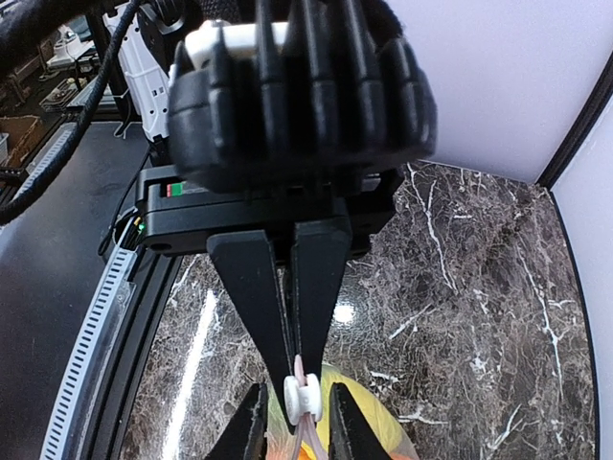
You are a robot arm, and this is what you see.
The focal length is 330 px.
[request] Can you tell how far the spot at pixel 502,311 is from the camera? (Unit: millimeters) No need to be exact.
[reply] 434 millimetres.
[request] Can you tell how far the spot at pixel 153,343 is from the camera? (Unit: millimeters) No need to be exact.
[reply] 409 millimetres.
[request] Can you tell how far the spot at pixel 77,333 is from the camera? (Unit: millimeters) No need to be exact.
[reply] 406 millimetres.
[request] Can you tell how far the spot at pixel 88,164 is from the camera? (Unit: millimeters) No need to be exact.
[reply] 613 millimetres.
